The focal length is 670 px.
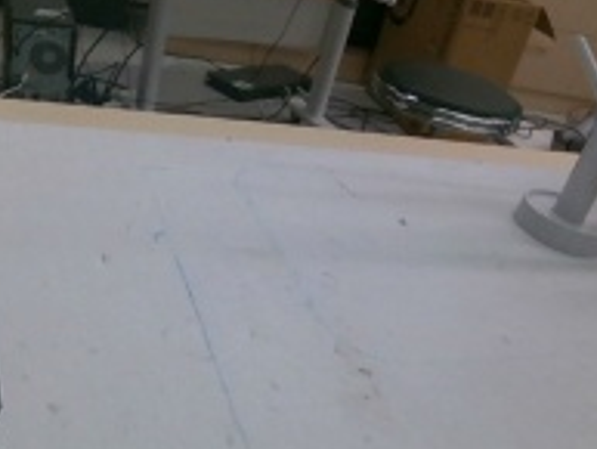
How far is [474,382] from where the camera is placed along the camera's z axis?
284 millimetres

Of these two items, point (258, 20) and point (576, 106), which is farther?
point (576, 106)

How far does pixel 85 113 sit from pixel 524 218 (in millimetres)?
296

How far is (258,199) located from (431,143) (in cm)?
24.3

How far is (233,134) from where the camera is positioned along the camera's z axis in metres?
0.482

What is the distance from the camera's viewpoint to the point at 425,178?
0.463 m

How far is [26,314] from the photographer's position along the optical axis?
9.69 inches

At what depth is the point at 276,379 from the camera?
25.4 cm

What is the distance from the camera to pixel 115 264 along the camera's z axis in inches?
11.32

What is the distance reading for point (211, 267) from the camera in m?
0.305

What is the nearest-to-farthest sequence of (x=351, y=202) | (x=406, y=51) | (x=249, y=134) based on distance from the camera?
(x=351, y=202) < (x=249, y=134) < (x=406, y=51)

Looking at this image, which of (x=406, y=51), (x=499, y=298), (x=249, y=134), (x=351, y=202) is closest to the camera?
(x=499, y=298)

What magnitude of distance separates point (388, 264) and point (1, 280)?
0.187m

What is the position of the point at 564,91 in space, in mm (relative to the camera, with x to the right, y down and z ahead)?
(1224, -613, 3231)

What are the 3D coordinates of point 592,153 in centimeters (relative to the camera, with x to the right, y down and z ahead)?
(17.2, -4.1, 41.0)

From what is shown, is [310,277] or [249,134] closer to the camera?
[310,277]

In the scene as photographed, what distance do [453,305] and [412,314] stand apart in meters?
0.028

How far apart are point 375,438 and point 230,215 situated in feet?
0.495

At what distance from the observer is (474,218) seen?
428 millimetres

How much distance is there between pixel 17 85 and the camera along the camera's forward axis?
1.553 metres

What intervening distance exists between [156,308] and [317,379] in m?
0.071

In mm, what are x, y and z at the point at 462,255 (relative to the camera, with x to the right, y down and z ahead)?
(90, 18, 379)

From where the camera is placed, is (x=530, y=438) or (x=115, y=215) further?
(x=115, y=215)
